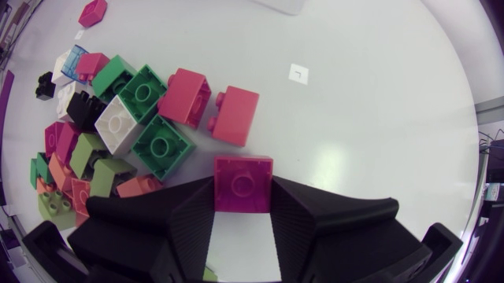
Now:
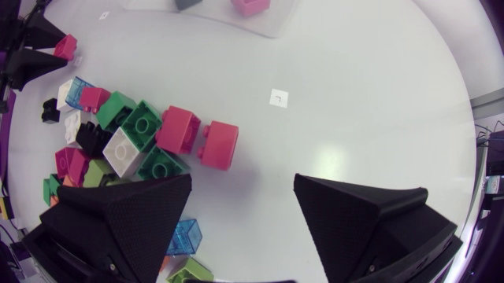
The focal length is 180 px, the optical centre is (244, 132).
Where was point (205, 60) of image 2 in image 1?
[219, 30]
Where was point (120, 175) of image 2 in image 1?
[112, 152]
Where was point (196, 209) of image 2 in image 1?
hidden
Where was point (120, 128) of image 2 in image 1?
[117, 96]
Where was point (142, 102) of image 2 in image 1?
[146, 67]
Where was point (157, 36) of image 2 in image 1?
[166, 7]
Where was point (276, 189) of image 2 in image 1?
[293, 174]
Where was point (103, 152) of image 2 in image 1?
[95, 124]
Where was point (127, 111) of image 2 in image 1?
[127, 77]
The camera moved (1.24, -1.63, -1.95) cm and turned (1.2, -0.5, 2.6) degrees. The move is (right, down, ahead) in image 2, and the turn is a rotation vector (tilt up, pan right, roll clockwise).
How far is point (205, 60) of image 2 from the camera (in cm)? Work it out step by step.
Same point in image 1: (219, 30)
Lens distortion: too large to triangulate
Depth by eye ≈ 16.0 cm
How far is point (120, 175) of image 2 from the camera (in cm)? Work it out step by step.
Same point in image 1: (112, 152)
Lens distortion: too large to triangulate
Depth by eye ≈ 12.1 cm
